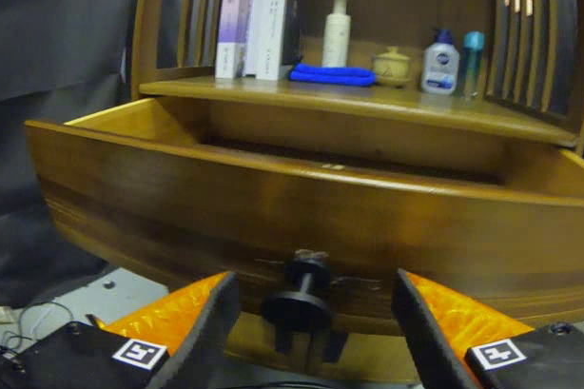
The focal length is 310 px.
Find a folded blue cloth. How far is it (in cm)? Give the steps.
Pixel: (331, 75)
Edges: (290, 72), (375, 78)
Span in pixels = √((375 − 290)² + (78 − 72)²) = 85 px
Physical span ≈ 13.4 cm
Distance = focal length × physical span / span in pixels = 310 × 13.4 / 85 = 48.9 cm
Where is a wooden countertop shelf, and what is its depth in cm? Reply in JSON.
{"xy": [362, 100], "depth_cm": 32.7}
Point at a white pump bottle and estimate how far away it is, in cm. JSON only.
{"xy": [336, 29], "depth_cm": 50.5}
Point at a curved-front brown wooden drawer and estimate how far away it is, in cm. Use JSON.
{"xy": [353, 220], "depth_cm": 13.9}
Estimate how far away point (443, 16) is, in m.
0.553
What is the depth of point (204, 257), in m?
0.164
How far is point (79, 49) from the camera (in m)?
0.661
